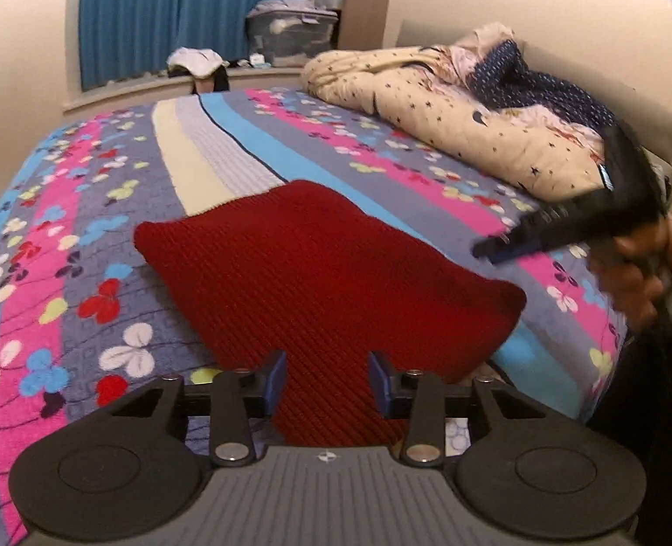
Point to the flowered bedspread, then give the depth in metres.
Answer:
(75,248), 0.372 metres

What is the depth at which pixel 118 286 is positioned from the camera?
0.331 meters

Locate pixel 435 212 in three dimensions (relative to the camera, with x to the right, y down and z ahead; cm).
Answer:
(17.8, -10.7, 55.5)

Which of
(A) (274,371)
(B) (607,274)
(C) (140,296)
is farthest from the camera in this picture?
(C) (140,296)

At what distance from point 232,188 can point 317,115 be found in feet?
2.216

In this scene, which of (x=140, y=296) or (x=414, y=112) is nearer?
(x=140, y=296)

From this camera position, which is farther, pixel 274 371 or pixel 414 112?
pixel 414 112

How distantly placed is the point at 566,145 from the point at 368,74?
796 mm

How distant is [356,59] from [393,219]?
1.067 metres

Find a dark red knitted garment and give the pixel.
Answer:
[321, 265]

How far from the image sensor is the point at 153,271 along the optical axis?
35.8 centimetres

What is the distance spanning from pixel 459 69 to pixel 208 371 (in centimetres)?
144.5

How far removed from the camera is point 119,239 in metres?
0.400

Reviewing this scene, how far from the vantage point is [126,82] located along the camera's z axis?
1.655 m

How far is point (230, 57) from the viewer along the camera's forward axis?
2.061m

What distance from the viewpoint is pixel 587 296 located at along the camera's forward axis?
1.460ft

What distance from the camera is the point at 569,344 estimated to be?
1.149 ft

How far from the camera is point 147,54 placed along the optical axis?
1.691m

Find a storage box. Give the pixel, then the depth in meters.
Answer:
(290, 31), 1.748 meters

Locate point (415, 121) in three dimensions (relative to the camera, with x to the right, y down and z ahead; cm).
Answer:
(25.3, -48.0, 93.2)
